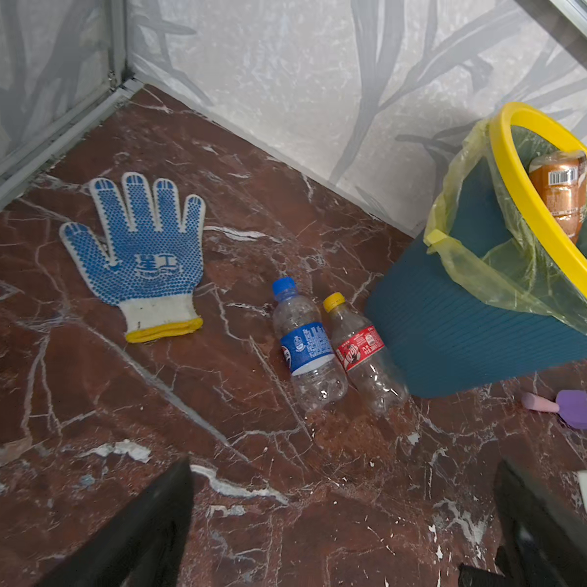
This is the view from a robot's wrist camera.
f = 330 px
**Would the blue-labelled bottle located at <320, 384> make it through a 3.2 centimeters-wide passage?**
No

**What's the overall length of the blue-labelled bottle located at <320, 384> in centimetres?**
Maybe 16 centimeters.

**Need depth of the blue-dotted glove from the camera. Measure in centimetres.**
38 centimeters.

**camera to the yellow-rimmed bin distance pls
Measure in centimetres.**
Around 28 centimeters.

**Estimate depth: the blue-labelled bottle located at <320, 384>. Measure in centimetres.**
About 37 centimeters from the camera.

